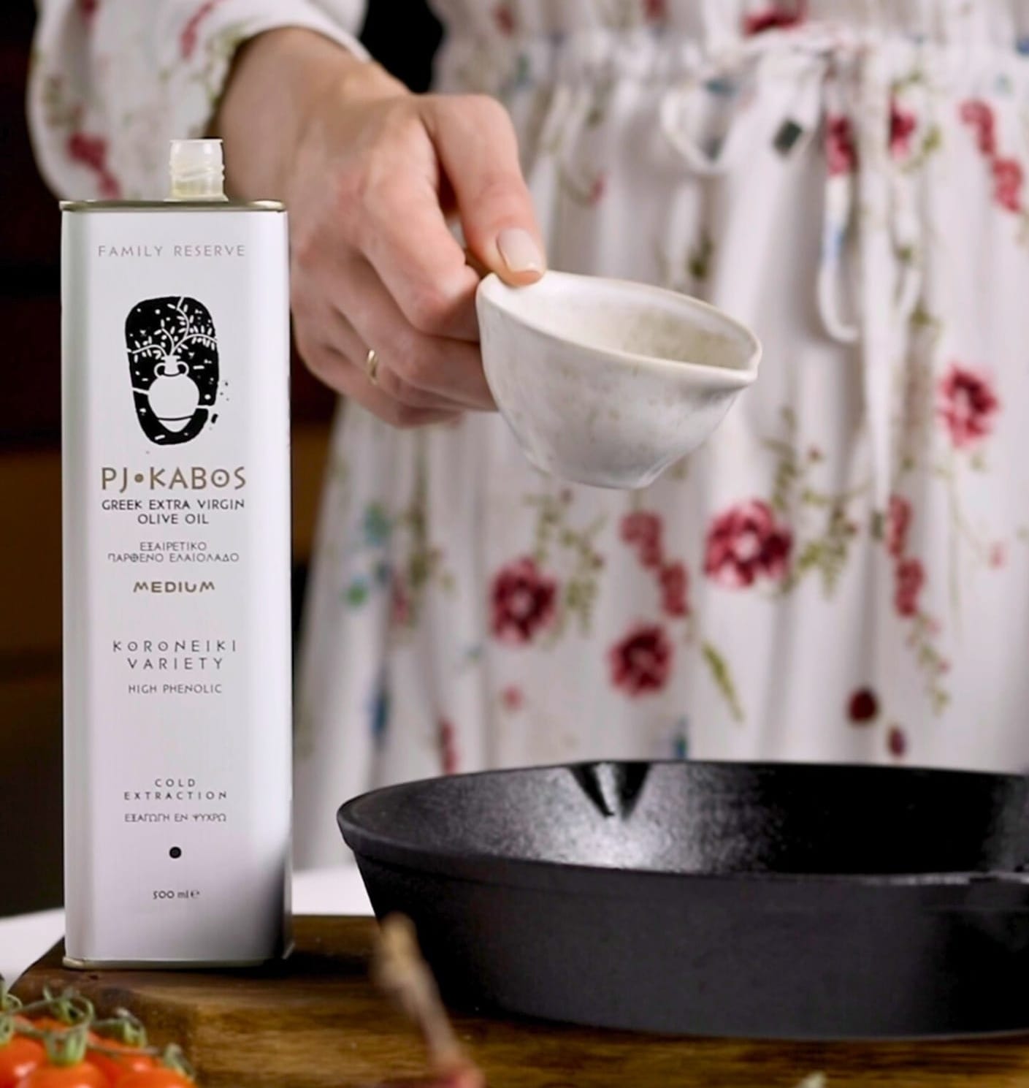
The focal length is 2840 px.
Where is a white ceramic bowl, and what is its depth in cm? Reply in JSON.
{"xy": [610, 372], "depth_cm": 80.0}
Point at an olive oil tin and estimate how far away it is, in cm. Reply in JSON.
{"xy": [177, 581], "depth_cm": 82.2}
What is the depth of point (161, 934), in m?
0.839
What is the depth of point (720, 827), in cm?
88.7
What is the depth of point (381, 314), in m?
0.984
